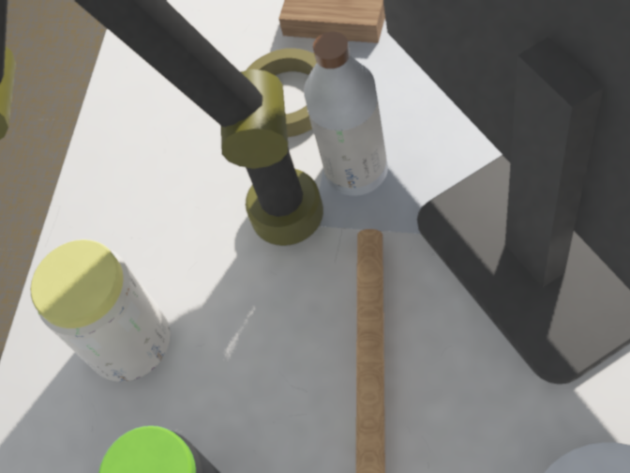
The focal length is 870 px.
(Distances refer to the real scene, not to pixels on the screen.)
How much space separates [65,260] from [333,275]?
0.256m

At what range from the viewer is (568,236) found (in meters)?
0.735

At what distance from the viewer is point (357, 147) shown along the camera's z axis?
2.674 feet

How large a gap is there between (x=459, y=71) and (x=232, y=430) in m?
0.377

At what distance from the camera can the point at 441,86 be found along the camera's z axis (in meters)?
0.822

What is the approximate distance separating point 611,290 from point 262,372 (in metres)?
0.324

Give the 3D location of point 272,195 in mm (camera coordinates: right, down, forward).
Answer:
(-40, -38, 814)

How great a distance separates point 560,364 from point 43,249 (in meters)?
0.531

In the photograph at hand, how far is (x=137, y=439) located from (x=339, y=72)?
0.345 meters

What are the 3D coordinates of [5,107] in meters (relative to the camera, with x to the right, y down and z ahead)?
(-0.226, -0.094, 0.631)

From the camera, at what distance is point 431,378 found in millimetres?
783

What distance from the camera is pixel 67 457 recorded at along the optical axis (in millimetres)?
800

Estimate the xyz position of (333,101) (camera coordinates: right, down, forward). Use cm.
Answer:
(1.6, -11.7, 76.4)

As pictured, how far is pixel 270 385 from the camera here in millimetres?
804

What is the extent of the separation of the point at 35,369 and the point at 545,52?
22.10 inches

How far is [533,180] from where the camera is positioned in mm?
682

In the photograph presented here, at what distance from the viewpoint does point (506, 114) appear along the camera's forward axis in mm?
727

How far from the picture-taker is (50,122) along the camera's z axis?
7.353ft
